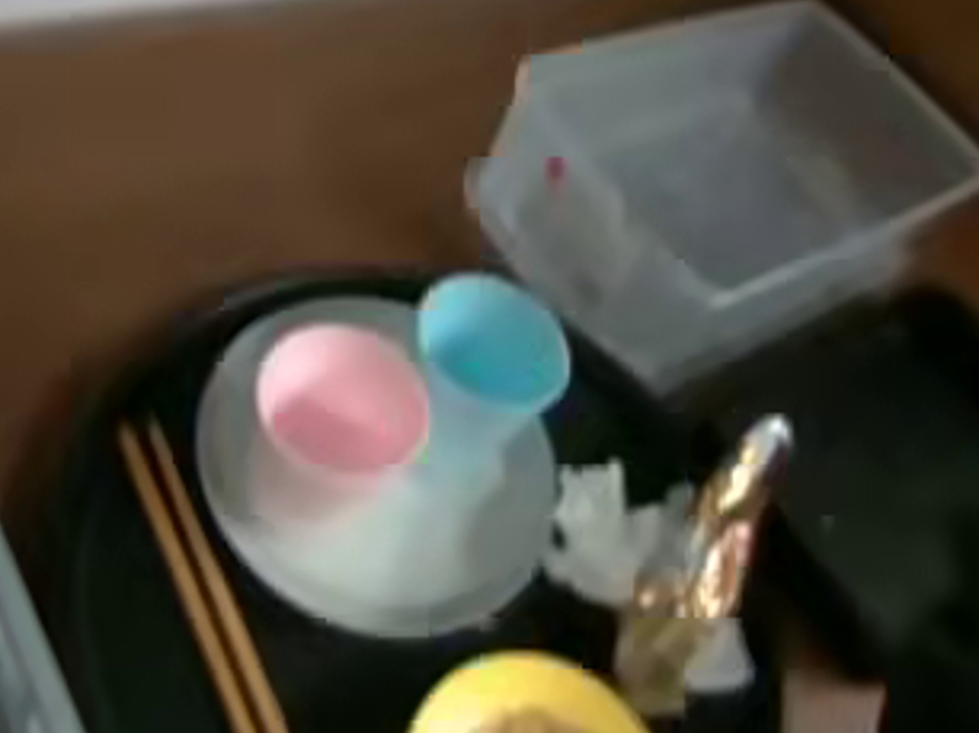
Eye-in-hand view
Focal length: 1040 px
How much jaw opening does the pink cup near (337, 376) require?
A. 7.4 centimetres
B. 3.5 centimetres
A
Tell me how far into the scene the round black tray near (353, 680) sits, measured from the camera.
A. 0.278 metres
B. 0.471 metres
B
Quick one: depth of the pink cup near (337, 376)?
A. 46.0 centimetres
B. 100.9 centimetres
A
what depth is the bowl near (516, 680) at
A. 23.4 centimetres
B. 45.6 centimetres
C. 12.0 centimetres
B
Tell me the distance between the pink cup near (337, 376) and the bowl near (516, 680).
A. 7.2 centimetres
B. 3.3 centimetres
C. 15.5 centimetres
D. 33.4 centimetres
C
